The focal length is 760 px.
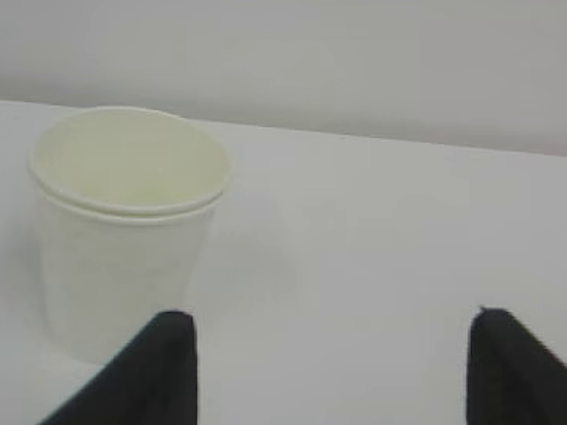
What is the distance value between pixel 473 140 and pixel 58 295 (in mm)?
358

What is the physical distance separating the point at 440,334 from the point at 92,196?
0.17 meters

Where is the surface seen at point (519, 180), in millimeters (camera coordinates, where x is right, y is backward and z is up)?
(160, -510, 21)

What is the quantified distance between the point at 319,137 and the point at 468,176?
10.2cm

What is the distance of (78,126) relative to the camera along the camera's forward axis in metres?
0.30

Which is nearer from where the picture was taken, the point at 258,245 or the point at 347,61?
the point at 258,245

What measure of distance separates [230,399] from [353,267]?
0.11 metres

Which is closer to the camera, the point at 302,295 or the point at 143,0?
the point at 302,295

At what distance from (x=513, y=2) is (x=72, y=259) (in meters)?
0.35

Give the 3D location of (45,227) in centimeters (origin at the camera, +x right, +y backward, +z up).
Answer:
(-8.4, -27.8, -0.5)

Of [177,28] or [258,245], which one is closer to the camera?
[258,245]

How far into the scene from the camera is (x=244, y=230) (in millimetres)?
403

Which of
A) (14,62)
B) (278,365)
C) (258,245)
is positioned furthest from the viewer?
(14,62)

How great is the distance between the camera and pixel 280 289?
37.2cm

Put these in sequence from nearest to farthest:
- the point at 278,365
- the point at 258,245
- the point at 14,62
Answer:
1. the point at 278,365
2. the point at 258,245
3. the point at 14,62

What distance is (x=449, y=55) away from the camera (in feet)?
1.68

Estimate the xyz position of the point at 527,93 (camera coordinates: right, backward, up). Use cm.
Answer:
(17.6, -54.1, 8.6)

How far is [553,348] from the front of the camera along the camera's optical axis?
374 mm

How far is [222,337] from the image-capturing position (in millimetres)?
338

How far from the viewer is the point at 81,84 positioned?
1.609 feet

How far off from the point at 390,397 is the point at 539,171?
0.857ft

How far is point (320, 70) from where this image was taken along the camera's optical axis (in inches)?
19.96

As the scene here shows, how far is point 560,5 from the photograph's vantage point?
0.50 m
